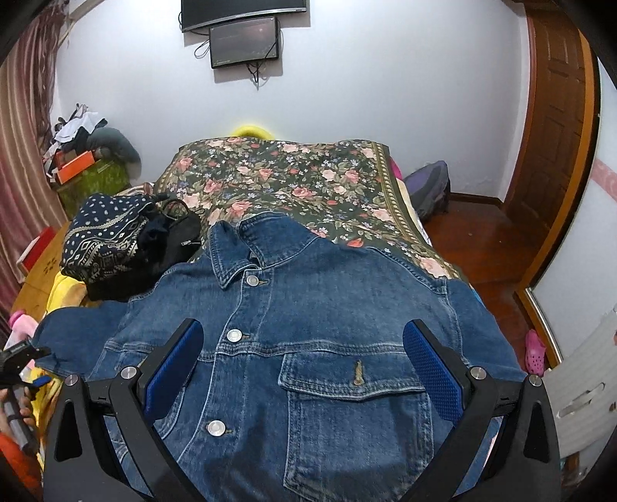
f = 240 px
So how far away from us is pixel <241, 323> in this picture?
About 9.9 in.
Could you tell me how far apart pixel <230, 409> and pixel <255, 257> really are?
About 8.6 in.
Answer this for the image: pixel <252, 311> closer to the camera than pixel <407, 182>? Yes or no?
Yes.
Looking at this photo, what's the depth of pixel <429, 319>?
About 9.2 in.
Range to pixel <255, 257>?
About 13.6 in.
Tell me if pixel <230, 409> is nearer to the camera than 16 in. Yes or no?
Yes.
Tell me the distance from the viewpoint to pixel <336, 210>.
About 22.2 in.
